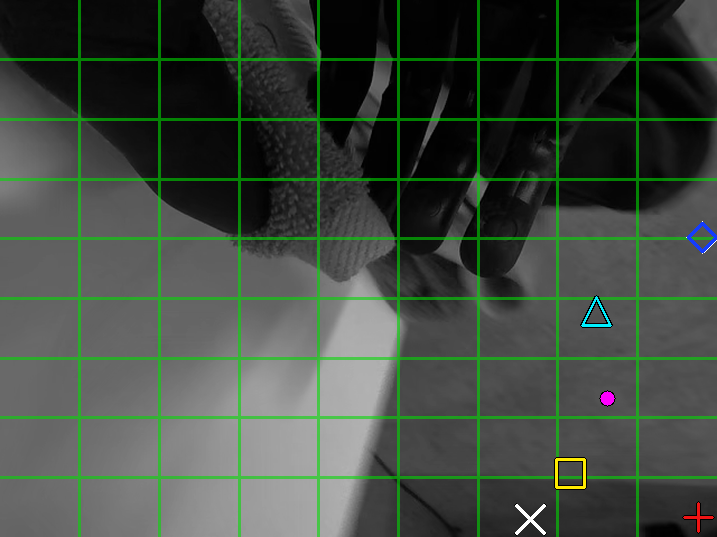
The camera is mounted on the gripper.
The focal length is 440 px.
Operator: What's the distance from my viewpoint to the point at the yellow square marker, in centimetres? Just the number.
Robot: 101.4
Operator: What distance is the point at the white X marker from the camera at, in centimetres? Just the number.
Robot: 117.5
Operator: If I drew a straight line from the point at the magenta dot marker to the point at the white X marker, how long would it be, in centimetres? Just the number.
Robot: 53.2
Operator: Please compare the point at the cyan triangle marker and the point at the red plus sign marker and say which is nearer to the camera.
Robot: point at the cyan triangle marker
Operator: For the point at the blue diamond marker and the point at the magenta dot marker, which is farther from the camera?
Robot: point at the magenta dot marker
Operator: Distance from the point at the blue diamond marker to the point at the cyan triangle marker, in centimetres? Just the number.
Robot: 19.1
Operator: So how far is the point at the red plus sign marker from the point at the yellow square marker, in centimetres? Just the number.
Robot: 27.7
